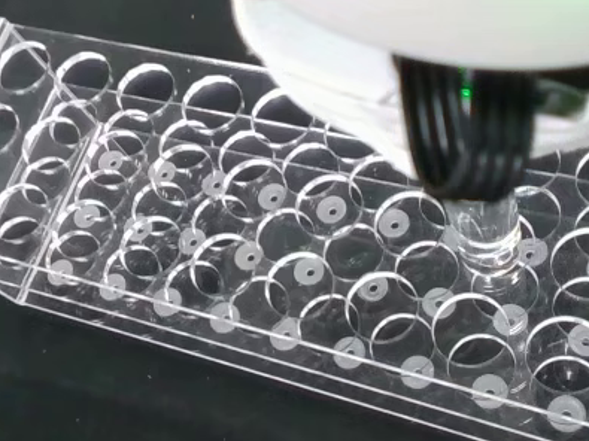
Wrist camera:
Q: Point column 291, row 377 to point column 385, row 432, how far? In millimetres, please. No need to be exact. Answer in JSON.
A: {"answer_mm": 35}
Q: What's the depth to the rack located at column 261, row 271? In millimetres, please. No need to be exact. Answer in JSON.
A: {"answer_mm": 299}
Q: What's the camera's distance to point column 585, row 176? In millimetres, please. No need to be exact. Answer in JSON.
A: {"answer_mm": 283}
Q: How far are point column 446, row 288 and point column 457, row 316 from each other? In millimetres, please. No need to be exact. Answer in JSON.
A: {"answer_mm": 9}
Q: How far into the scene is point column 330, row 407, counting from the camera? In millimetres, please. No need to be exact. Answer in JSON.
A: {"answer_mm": 288}
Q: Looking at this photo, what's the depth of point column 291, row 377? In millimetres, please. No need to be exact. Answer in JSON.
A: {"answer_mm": 293}
